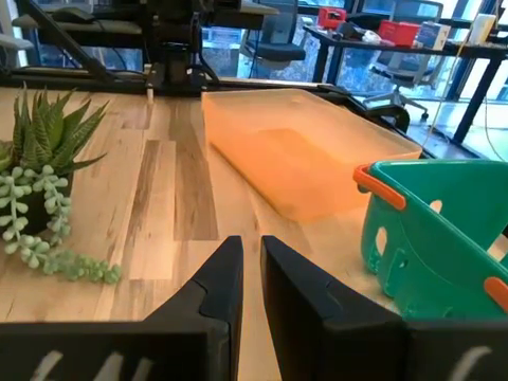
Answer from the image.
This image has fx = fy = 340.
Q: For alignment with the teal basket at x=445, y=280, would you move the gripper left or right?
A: right
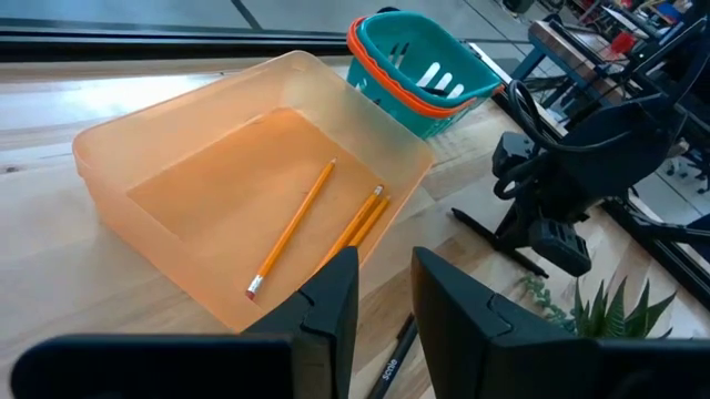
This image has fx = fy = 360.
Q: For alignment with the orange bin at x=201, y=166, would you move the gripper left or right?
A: left
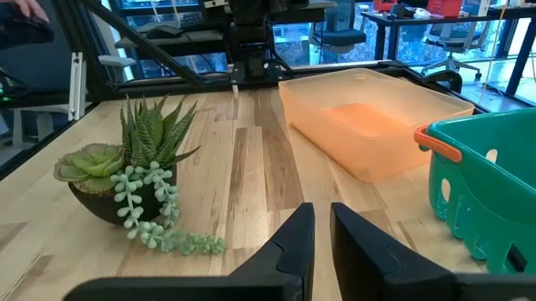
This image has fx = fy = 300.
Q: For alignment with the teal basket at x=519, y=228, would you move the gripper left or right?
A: right
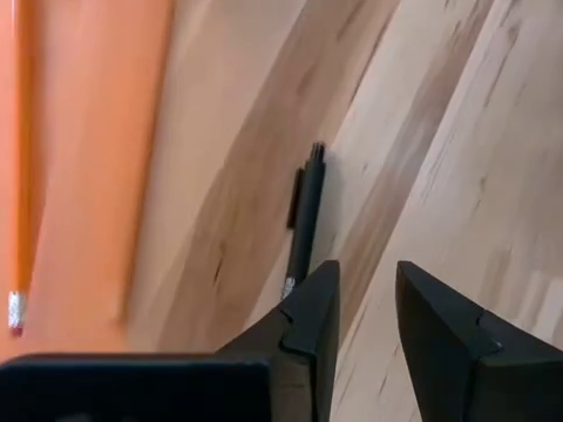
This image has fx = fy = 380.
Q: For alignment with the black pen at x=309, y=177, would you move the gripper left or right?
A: left
